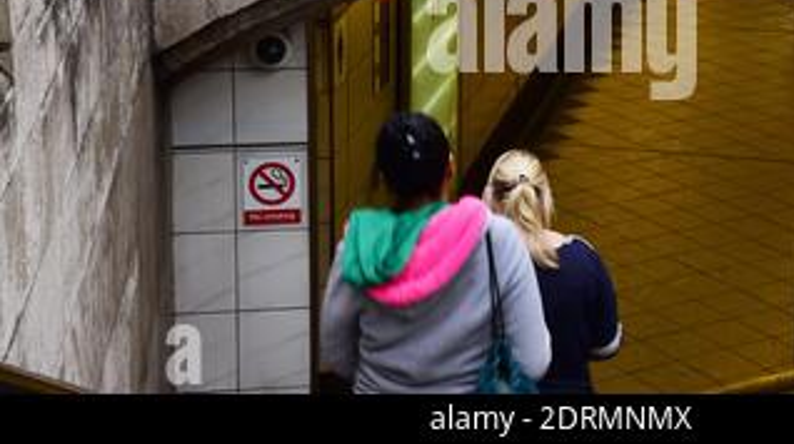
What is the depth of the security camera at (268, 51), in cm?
705.5
